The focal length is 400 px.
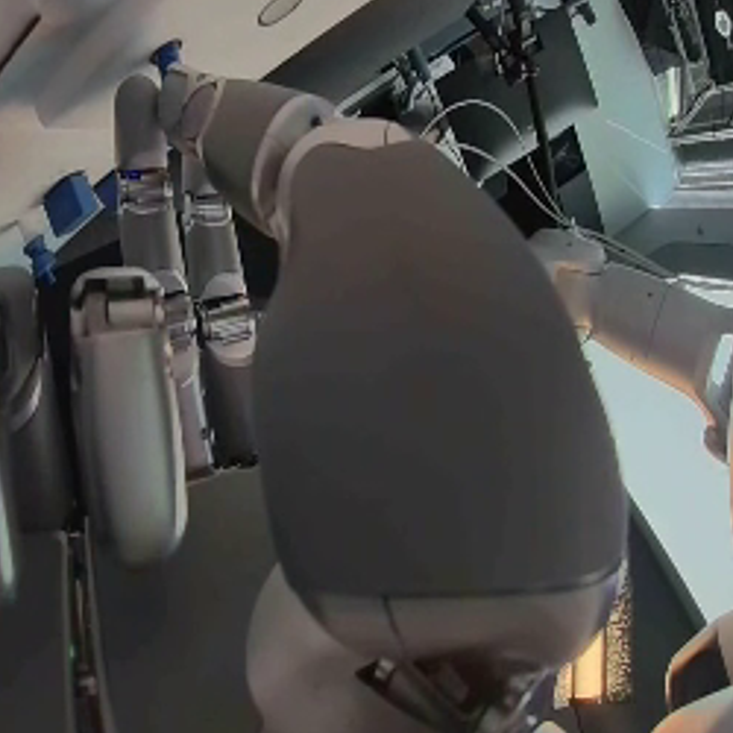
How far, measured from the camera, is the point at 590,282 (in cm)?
46.7

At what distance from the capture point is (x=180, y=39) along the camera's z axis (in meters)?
0.10

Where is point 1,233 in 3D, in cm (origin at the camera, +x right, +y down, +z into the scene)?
(-18.3, -4.3, 13.9)

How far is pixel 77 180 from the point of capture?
5.23 inches

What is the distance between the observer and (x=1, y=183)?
3.89 inches

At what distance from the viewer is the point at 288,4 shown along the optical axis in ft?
0.41

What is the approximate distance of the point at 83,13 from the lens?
61 millimetres

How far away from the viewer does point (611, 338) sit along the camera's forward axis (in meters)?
0.46

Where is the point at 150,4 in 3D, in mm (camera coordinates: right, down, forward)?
(-53, -72, 71)

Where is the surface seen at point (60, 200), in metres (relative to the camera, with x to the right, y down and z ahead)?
(-0.133, -0.052, 0.131)

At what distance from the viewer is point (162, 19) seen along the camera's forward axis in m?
0.08

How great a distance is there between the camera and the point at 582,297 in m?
0.47
